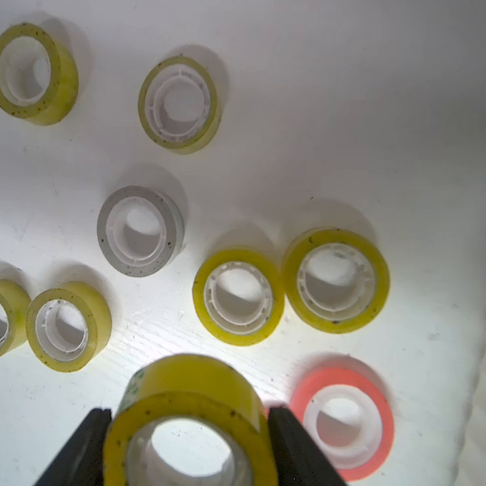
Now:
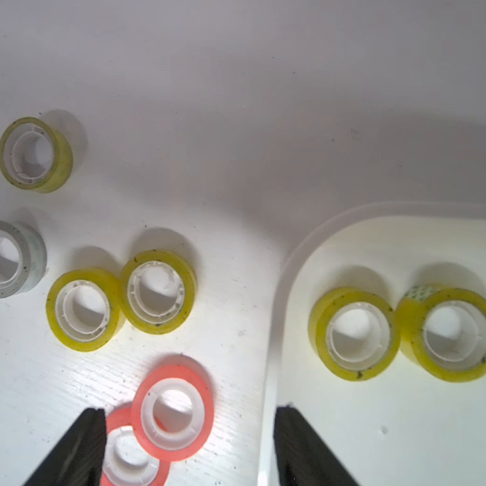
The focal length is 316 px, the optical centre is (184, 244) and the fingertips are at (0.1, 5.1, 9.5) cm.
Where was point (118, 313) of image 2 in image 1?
[283, 304]
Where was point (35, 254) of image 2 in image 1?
[179, 227]
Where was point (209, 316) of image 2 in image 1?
[391, 314]
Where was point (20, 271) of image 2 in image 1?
[162, 247]
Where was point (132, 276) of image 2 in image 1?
[304, 260]
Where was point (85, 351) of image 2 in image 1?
[237, 344]
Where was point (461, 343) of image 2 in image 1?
out of view
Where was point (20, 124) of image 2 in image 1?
[166, 66]
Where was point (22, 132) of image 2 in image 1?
[167, 77]
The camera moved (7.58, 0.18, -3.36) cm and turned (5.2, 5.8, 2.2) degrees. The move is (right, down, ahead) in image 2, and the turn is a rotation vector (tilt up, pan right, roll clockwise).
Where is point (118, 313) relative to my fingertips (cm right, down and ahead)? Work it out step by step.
In image 1: (283, 304)
Lens distortion: small
Without the rotation = (283, 304) rotated by (-5.2, -5.8, -2.2) degrees = (253, 329)
Shift in x = 253 - 118 = 135 px
Pixels from centre = 253 - 184 = 69 px
Depth = (focal length · move right - pixels from centre · move ahead) / shift = (316 · 7.58 - 69 · (-3.36)) / 135 = (2395.28 - (-231.84)) / 135 = 2627.12 / 135 = 19.5 cm
Right of the camera ≈ -4.1 cm
Down from the camera ≈ 4.0 cm
From the fingertips = (right, down, depth) - fingertips = (-4.1, 4.0, 19.5) - (0.1, 5.1, 9.5) = (-4.2, -1.1, 10.0) cm
Between the fingers? no
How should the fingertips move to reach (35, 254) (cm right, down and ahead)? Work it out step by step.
In image 1: (179, 227)
Lens distortion: small
Without the rotation = (179, 227) rotated by (-5.2, -5.8, -2.2) degrees = (147, 257)
Shift in x = 147 - 35 = 112 px
Pixels from centre = 147 - 184 = -37 px
Depth = (focal length · move right - pixels from centre · move ahead) / shift = (316 · 7.58 - (-37) · (-3.36)) / 112 = (2395.28 - 124.32) / 112 = 2270.96 / 112 = 20.3 cm
Right of the camera = (x - centre x) · depth / focal length = (35 - 184) · 20.3 / 316 = -9.6 cm
Down from the camera = (y - centre y) · depth / focal length = (254 - 244) · 20.3 / 316 = 0.6 cm
From the fingertips = (right, down, depth) - fingertips = (-9.6, 0.6, 20.3) - (0.1, 5.1, 9.5) = (-9.7, -4.5, 10.8) cm
Between the fingers? no
